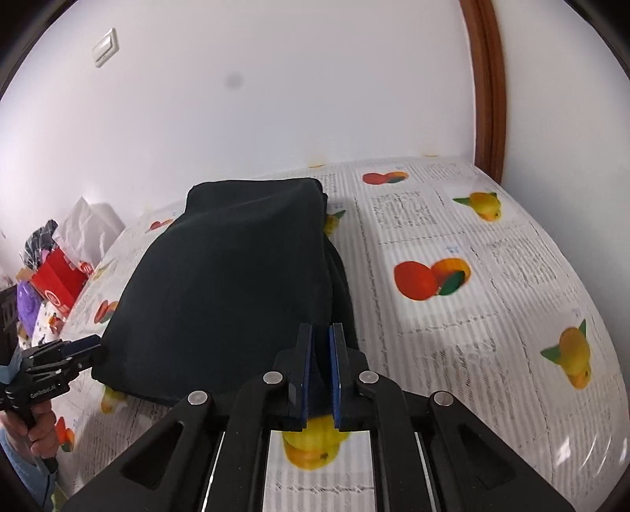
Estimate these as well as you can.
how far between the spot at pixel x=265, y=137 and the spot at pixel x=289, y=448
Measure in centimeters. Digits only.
51.2
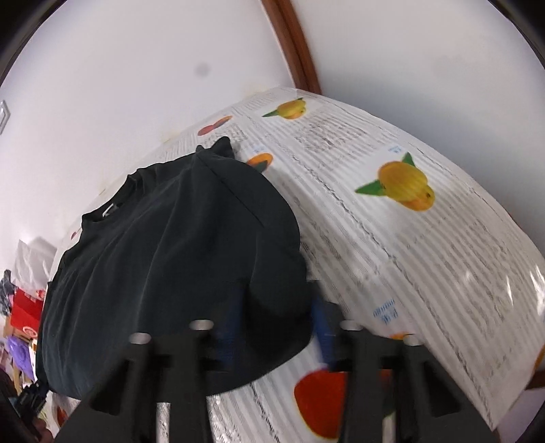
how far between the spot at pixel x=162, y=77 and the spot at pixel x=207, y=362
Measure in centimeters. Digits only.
55.7
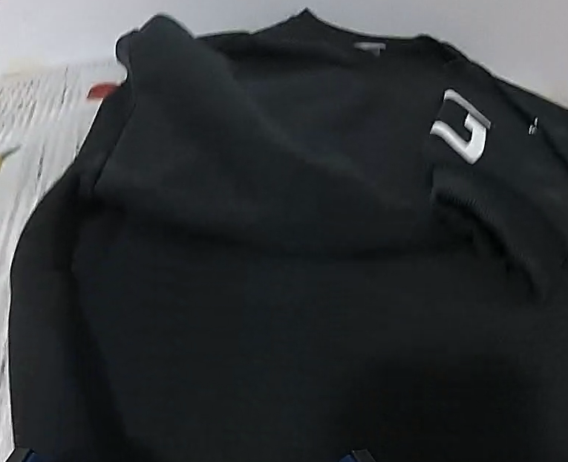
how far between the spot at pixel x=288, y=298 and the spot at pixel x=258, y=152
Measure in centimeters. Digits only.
9.2
